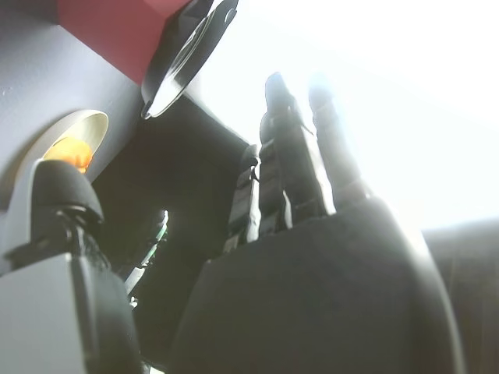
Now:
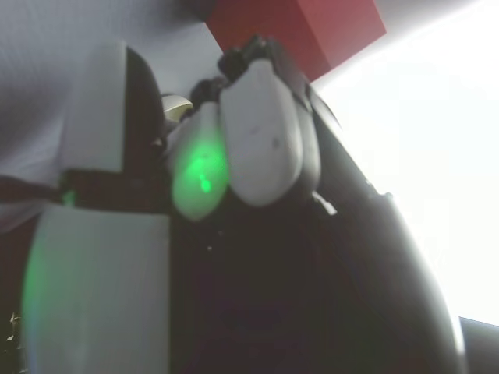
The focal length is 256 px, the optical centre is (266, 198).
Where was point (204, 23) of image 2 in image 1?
[60, 26]
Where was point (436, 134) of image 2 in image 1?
[341, 67]
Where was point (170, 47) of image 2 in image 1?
[37, 58]
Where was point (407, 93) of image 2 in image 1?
[302, 39]
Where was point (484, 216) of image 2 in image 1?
[411, 126]
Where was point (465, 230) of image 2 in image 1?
[401, 145]
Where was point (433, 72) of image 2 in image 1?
[315, 11]
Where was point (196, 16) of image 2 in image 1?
[42, 18]
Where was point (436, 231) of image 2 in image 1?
[378, 157]
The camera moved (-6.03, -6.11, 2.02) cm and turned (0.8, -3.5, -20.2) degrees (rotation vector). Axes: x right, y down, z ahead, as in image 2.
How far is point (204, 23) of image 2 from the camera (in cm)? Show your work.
Same point in image 1: (60, 26)
Lens distortion: too large to triangulate
Depth by eye ~ 23.7 cm
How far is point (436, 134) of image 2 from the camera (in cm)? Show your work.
Same point in image 1: (341, 67)
Lens distortion: small
Corrected for the turn = (341, 67) rotated by (-0.8, 3.5, 20.2) degrees = (399, 105)
Parallax in x = 399 - 436 = -37 px
Pixels from centre = 399 - 266 = 133 px
Depth = (focal length * move right - pixels from centre * move ahead) / parallax = (256 * (-6.03) - 133 * 2.02) / (-37) = (-1543.68 - 268.66) / (-37) = -1812.34 / (-37) = 49.0 cm
